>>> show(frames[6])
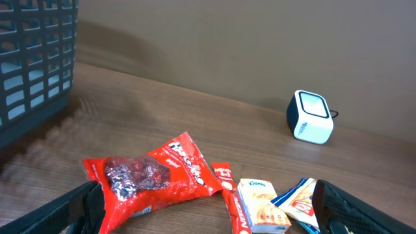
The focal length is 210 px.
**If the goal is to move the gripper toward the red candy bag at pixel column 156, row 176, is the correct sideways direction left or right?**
left

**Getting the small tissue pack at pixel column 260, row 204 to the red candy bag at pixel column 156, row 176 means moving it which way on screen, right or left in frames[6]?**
left

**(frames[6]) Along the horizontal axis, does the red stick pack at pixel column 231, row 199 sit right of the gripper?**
yes

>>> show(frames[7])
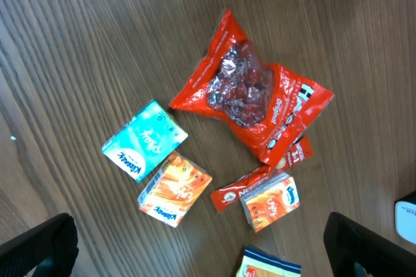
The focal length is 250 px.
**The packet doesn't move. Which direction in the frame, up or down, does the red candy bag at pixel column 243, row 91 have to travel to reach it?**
down

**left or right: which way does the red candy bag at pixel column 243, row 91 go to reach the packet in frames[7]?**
left

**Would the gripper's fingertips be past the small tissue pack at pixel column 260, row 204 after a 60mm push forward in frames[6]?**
no

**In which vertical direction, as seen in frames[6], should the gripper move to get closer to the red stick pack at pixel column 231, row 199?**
down

